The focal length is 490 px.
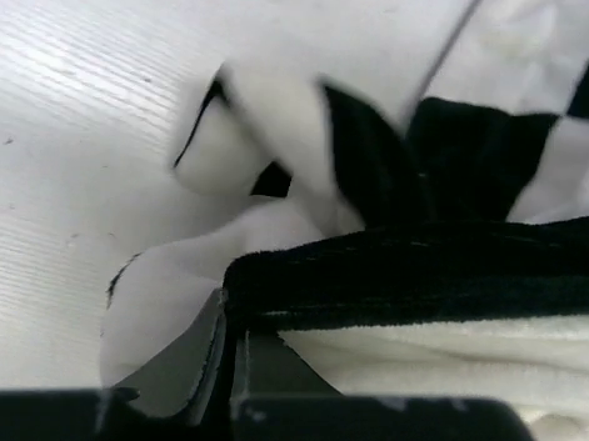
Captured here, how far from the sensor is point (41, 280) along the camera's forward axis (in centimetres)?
25.1

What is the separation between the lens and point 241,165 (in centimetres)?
26.4

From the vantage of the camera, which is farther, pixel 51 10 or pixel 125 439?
pixel 51 10

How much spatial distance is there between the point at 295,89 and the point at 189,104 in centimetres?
6.3

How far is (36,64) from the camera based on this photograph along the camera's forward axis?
0.23 meters

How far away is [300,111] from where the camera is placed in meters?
0.23

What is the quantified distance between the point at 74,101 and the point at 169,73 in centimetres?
5.0

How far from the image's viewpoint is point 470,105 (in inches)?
12.17

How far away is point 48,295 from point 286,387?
22.0cm

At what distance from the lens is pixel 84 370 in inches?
10.46

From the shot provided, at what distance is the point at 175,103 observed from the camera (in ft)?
0.86

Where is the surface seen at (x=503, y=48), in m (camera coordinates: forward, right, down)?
(0.313, 0.126, -0.104)

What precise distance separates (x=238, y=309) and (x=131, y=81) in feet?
0.59

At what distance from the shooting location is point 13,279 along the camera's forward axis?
246mm

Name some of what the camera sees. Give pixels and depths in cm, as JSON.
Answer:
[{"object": "pillowcase", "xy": [460, 161], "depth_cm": 29.4}]

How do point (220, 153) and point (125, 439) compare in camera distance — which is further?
point (220, 153)

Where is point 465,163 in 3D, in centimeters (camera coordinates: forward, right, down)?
(29.3, 9.8, -3.3)

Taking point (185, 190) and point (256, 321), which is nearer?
point (256, 321)
